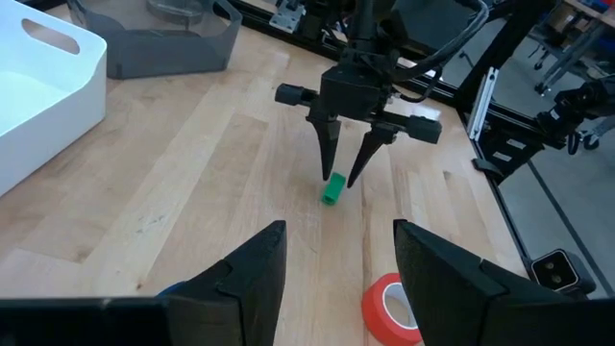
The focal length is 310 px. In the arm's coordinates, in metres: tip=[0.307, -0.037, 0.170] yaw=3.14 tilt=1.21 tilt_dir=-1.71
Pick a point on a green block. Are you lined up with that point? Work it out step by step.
Green block: pixel (332, 188)
Going straight down, the gripper lands: below the picture
Error right in the picture ≈ 0.070 m
Error up in the picture ≈ 0.188 m
Picture right, in the arm's axes = (cos(yaw), sin(yaw)) = (cos(3.14), sin(3.14)) = (-1.000, 0.002)
Picture up, in the arm's axes = (-sin(yaw), cos(yaw)) = (-0.002, -1.000)
Move = error right × picture right + error up × picture up = 0.070 × (-1.000, 0.002) + 0.188 × (-0.002, -1.000) = (-0.070, -0.188) m
Goal = tip + move = (0.307, -0.037) + (-0.070, -0.188) = (0.237, -0.225) m
Length of the move = √((-0.070)² + (-0.188)²) = 0.201 m
Lined up (within 0.02 m)? 0.201 ≥ 0.02, so no
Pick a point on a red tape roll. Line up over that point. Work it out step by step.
Red tape roll: pixel (390, 307)
Going straight down, the gripper lands: below the picture
Error right in the picture ≈ 0.125 m
Error up in the picture ≈ 0.063 m
Picture right, in the arm's axes = (cos(yaw), sin(yaw)) = (cos(3.14), sin(3.14)) = (-1.000, 0.002)
Picture up, in the arm's axes = (-sin(yaw), cos(yaw)) = (-0.002, -1.000)
Move = error right × picture right + error up × picture up = 0.125 × (-1.000, 0.002) + 0.063 × (-0.002, -1.000) = (-0.125, -0.063) m
Goal = tip + move = (0.307, -0.037) + (-0.125, -0.063) = (0.182, -0.100) m
Length of the move = √((-0.125)² + (-0.063)²) = 0.140 m
Lined up already (within 0.02 m)? 0.140 ≥ 0.02, so no
